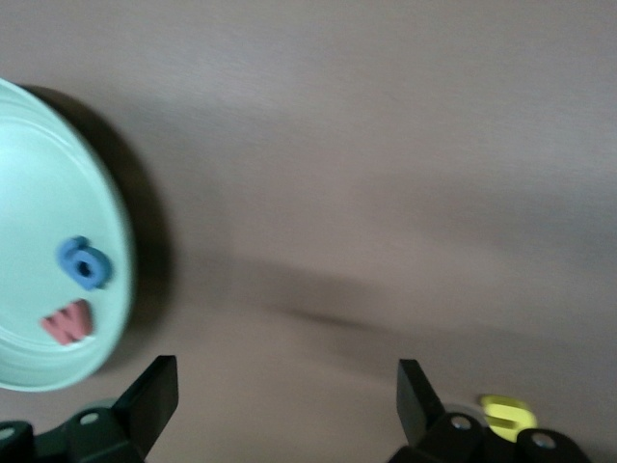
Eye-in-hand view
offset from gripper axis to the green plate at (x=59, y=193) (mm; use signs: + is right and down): -148, -82
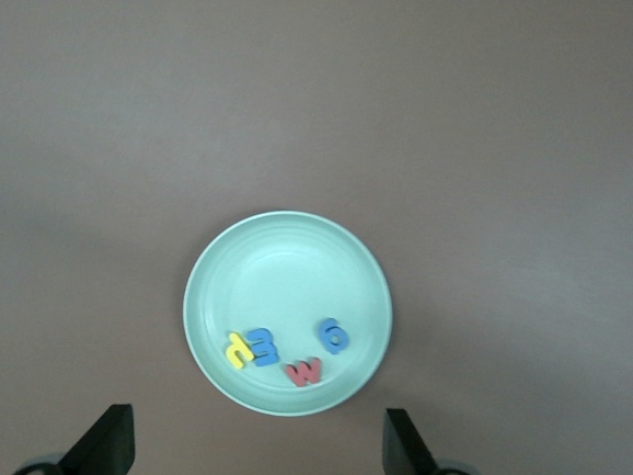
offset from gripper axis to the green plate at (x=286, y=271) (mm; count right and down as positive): 10, -36
